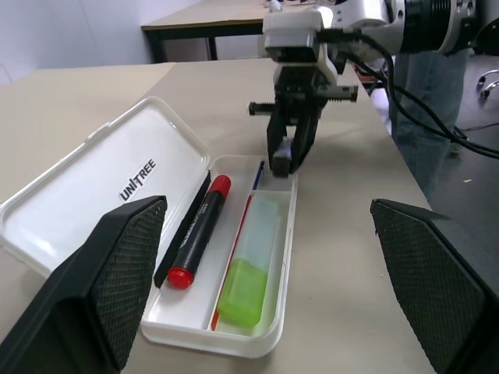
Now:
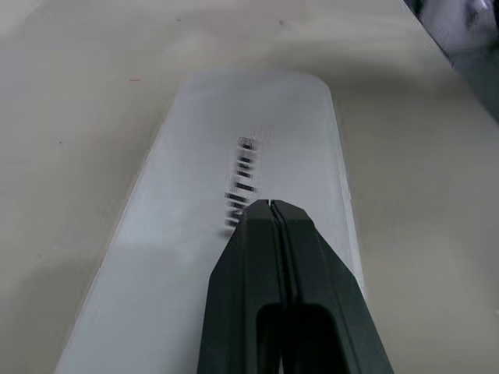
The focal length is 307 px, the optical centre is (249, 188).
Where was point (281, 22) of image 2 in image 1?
hidden
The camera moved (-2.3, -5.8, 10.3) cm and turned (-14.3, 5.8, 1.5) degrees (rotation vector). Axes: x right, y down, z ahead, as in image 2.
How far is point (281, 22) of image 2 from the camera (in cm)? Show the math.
In image 1: hidden, so can't triangulate
Estimated depth ≈ 30.8 cm
